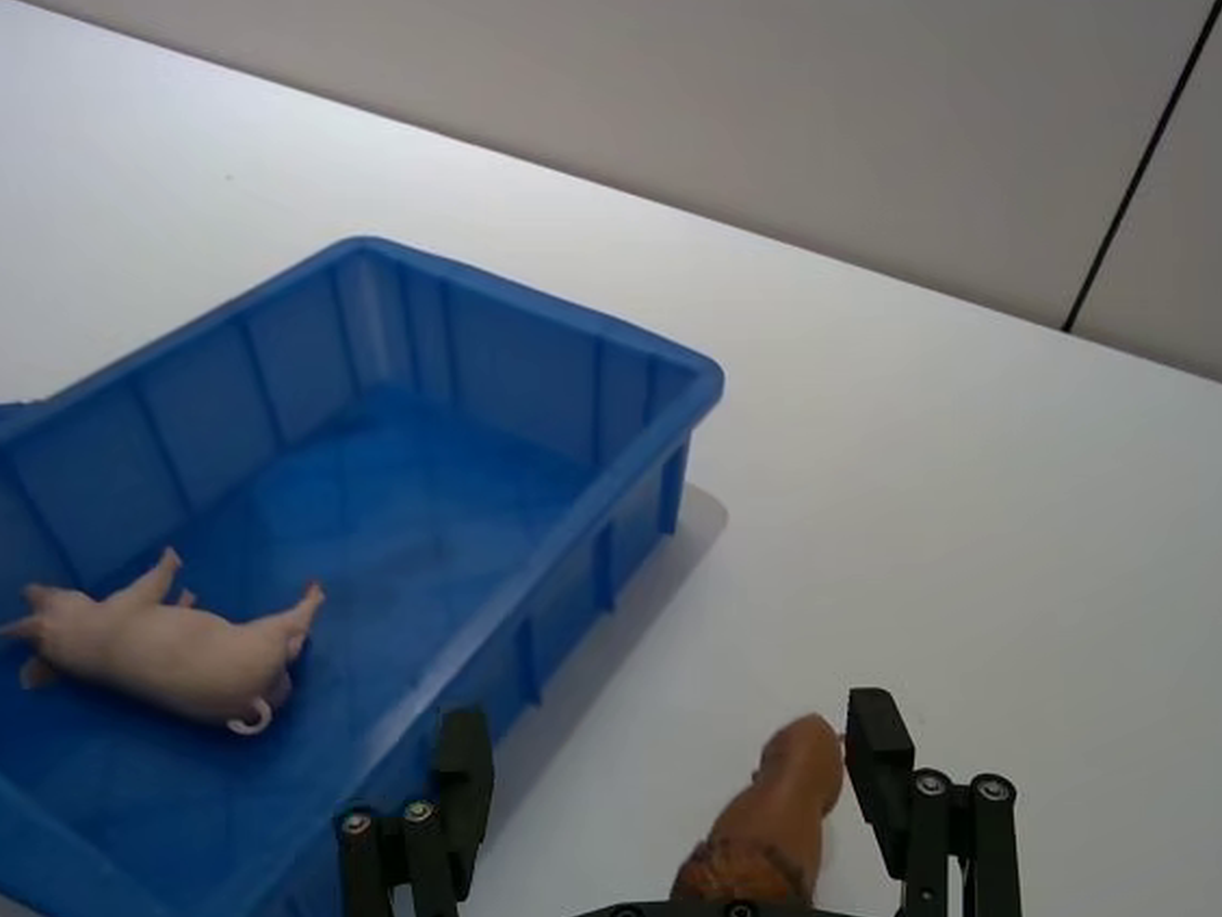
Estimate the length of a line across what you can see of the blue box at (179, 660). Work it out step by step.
Real size ≈ 25.1 cm
Opposite edges: (1, 890), (481, 274)
Size in pixels = √((481 - 1)² + (890 - 274)²) = 781 px
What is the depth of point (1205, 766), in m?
0.28
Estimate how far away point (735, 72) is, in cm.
50.3
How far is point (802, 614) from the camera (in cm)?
32.1
